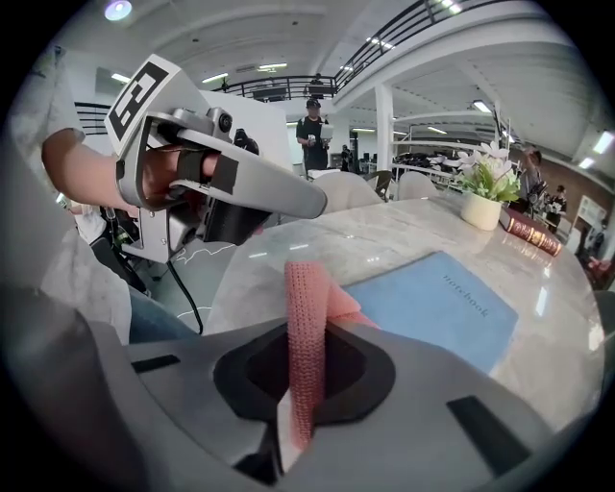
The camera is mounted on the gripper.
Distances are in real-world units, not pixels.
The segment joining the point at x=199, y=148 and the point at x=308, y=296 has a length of 11 centimetres.
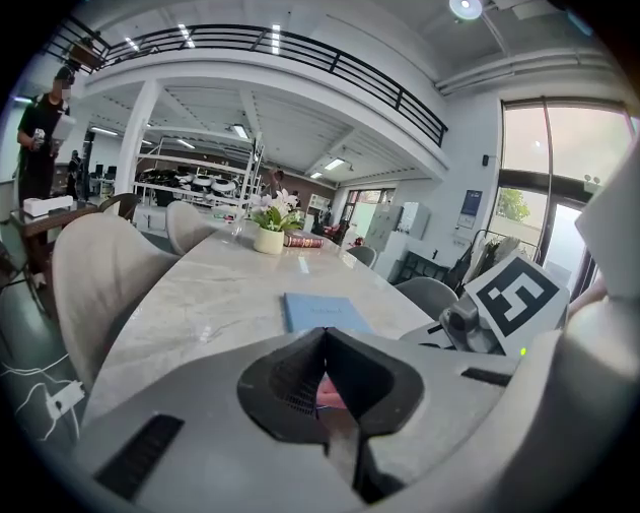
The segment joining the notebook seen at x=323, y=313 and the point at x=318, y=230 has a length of 519 centimetres.
